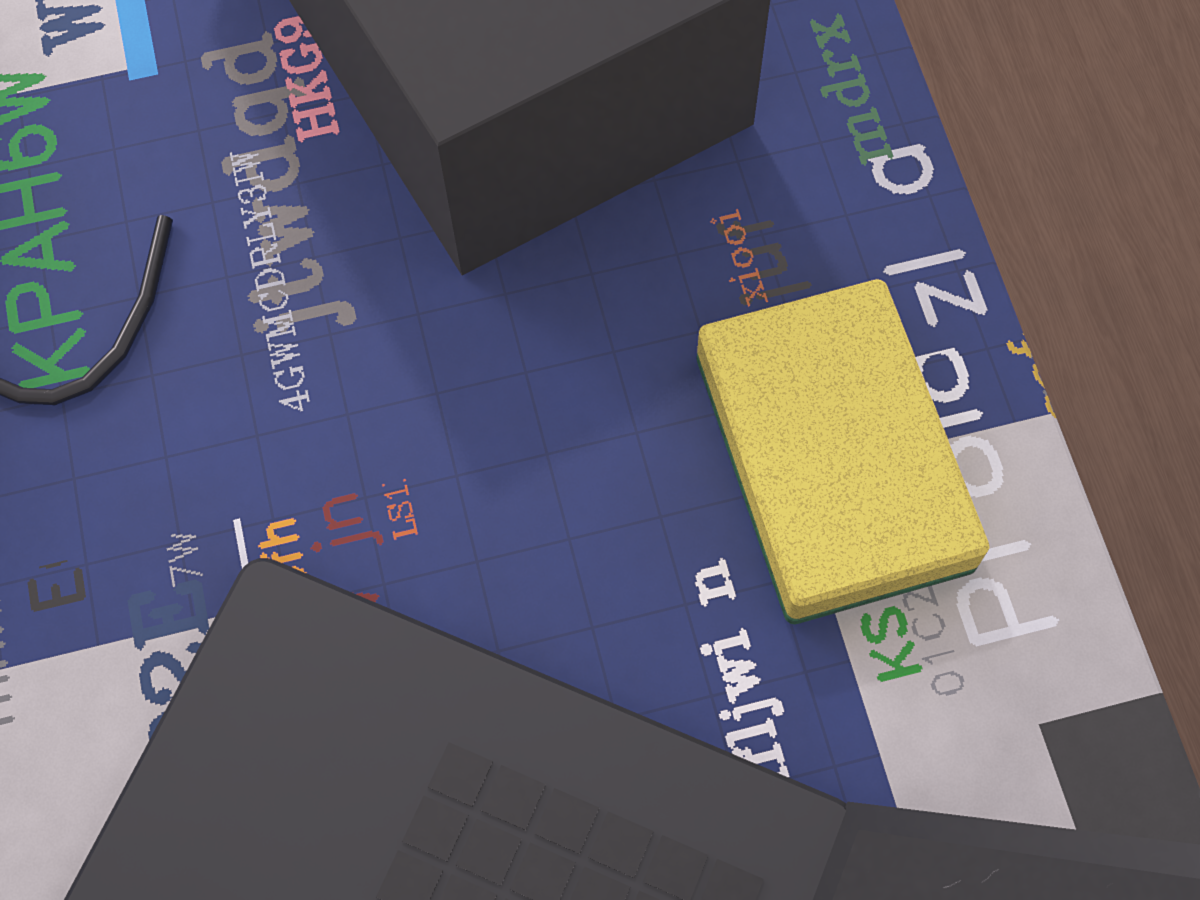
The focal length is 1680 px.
The real-world distance between the sponge at (839, 451) and point (725, 389) is approximately 1.8in.
Along the depth axis, point (428, 211) lies beyond point (554, 854) by 3.5in.
The depth of the sponge at (839, 451) is 22.7in.
The estimated depth of point (667, 423) from the camera is 23.9in.
From the lens, point (474, 121) is about 21.6in away.
